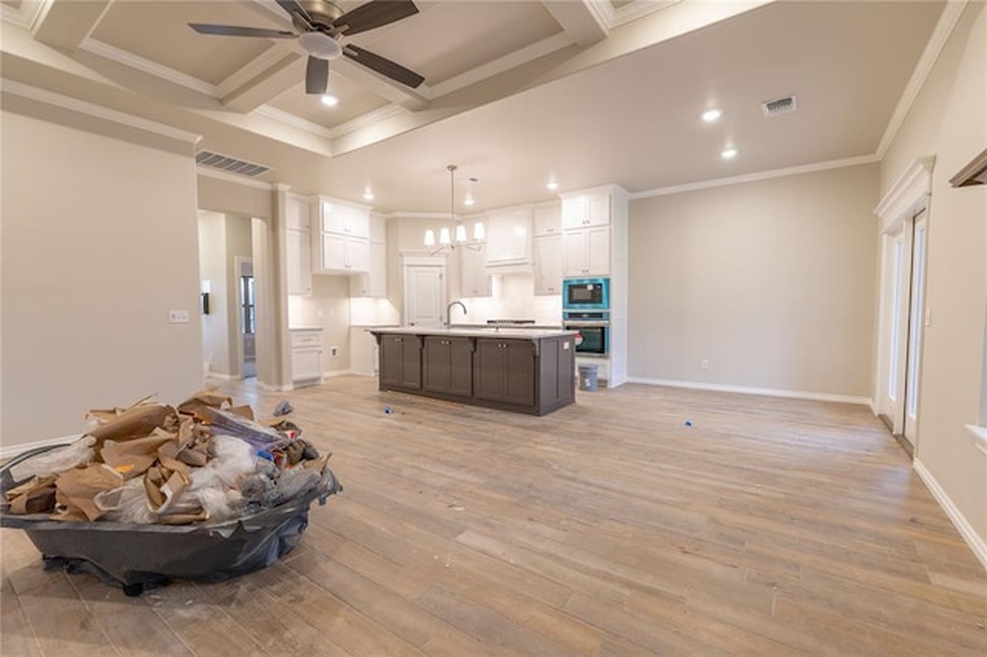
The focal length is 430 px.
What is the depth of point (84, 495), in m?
1.74
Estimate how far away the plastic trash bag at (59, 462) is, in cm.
198.6
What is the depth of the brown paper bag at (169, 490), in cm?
172.6
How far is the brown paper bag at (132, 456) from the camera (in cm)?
186.4
